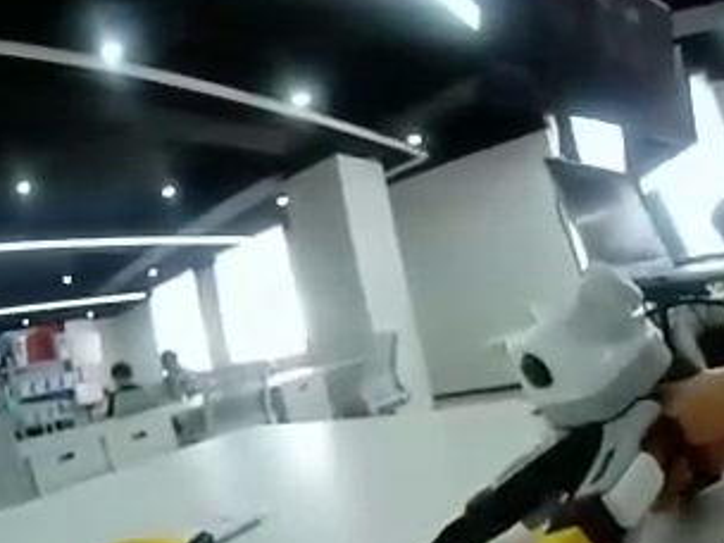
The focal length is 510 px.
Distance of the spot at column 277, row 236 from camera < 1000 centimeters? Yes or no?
yes
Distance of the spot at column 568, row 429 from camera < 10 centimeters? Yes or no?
no
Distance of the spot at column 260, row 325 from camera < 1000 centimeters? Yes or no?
yes
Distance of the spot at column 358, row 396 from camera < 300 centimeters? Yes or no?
no
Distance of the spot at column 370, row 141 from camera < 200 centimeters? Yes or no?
no
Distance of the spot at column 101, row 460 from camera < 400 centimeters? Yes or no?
yes
